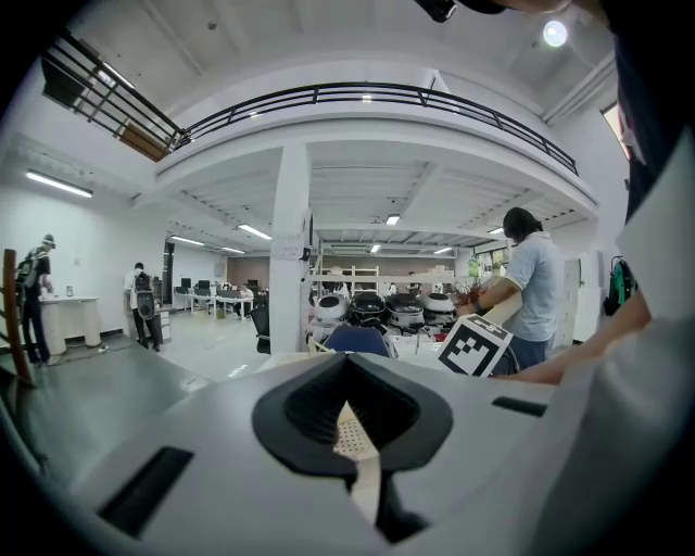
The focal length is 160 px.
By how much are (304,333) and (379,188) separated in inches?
93.07

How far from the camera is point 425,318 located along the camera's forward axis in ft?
4.425

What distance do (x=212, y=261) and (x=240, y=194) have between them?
129.24 inches

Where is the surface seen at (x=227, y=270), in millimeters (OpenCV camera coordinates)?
(-3870, -177, 4619)

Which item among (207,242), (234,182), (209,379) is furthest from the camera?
(207,242)

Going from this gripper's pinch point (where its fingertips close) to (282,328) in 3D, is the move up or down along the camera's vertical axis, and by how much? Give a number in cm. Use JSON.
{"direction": "down", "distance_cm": 35.7}

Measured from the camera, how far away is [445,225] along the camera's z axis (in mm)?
3847

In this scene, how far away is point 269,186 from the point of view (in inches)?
88.67

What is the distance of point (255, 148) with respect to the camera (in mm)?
1232

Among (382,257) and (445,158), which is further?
(382,257)

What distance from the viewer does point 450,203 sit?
270.5 centimetres

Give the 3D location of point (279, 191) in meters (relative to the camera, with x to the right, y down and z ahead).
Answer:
(-0.561, -0.704, 1.216)

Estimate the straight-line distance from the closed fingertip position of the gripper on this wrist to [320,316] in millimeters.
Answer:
1235

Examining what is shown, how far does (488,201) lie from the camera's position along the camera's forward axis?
235.3cm

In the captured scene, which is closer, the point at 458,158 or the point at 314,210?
the point at 458,158

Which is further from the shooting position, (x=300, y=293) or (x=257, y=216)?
(x=257, y=216)

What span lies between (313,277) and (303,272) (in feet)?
0.288

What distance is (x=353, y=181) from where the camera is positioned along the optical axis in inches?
89.13

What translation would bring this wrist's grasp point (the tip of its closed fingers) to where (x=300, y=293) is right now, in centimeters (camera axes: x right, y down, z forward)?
(-38.1, 8.5, 115.9)

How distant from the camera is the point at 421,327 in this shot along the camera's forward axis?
1.147 m

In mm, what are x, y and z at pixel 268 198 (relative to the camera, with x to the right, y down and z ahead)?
(-1416, -1415, 2634)

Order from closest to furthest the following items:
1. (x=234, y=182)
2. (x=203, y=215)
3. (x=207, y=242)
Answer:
1. (x=234, y=182)
2. (x=203, y=215)
3. (x=207, y=242)

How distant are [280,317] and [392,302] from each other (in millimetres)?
914

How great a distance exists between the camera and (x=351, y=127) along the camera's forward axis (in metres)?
1.191

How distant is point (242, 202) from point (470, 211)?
4643 millimetres

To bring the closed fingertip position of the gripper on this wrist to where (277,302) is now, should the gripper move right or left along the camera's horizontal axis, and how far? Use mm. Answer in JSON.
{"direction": "left", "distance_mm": 549}

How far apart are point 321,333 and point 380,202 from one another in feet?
8.634
